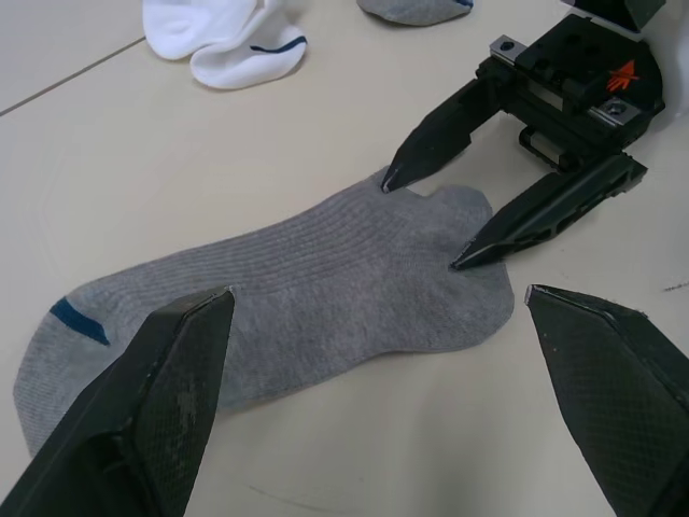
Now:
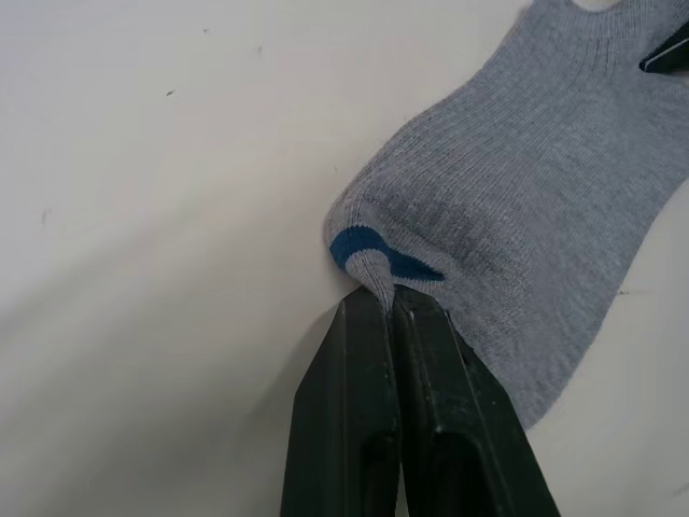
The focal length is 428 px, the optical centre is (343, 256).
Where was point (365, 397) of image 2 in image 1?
on the gripper
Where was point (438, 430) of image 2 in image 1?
on the gripper
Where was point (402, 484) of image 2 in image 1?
on the gripper
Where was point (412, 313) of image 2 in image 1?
on the gripper
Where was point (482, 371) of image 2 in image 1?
on the gripper
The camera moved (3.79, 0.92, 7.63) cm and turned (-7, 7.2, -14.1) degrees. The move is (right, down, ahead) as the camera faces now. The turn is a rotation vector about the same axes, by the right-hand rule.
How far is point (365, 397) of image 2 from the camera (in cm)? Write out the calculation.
Same point in image 1: it moves with the camera, so can't triangulate
Estimated depth ≈ 6.0 cm
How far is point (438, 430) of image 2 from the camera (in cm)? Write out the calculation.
Same point in image 1: it moves with the camera, so can't triangulate
Estimated depth ≈ 5.7 cm
